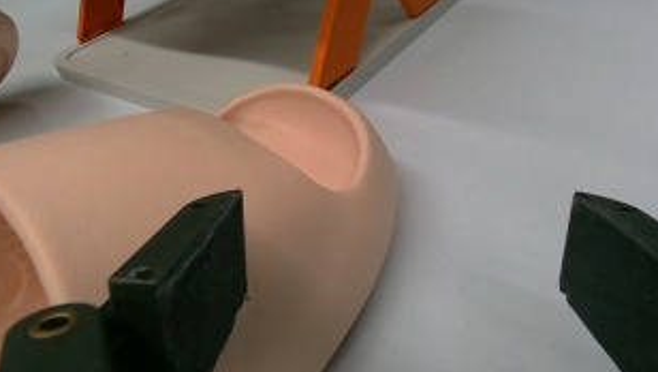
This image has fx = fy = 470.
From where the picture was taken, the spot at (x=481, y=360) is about 139 mm away.
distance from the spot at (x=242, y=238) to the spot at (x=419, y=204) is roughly 115 mm
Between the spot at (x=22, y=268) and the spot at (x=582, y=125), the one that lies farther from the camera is the spot at (x=582, y=125).
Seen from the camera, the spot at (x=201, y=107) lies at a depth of 266 mm.
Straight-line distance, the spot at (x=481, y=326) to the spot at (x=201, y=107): 191 mm.
